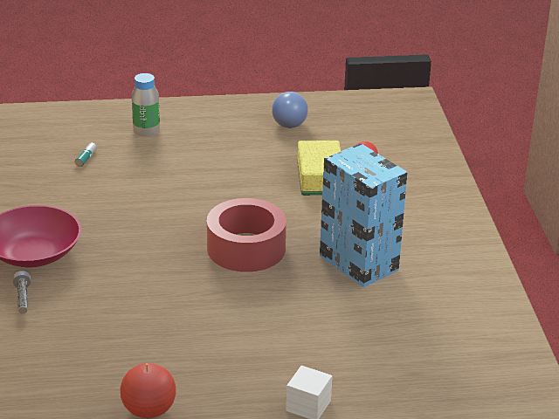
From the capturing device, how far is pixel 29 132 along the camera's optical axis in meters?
2.056

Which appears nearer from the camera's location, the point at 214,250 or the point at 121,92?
the point at 214,250

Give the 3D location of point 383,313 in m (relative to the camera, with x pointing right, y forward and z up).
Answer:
(0.133, 1.691, -0.135)

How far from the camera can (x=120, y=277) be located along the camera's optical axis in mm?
1745

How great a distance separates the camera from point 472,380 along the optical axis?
5.204ft

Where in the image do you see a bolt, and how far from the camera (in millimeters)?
(22, 286), 1695 millimeters

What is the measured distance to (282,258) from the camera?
1.787 m

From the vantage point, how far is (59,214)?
181.5 centimetres

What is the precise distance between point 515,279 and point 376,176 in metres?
0.252

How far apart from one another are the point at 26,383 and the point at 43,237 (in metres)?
0.299

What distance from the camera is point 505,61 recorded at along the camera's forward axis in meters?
4.234

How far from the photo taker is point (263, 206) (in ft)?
5.928

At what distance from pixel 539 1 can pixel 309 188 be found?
9.639 feet

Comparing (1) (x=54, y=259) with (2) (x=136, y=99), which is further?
(2) (x=136, y=99)

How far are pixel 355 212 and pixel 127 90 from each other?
7.948 feet

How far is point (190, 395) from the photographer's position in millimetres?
1552

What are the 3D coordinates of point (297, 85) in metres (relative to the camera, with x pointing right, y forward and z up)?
(0.056, 4.071, 0.386)
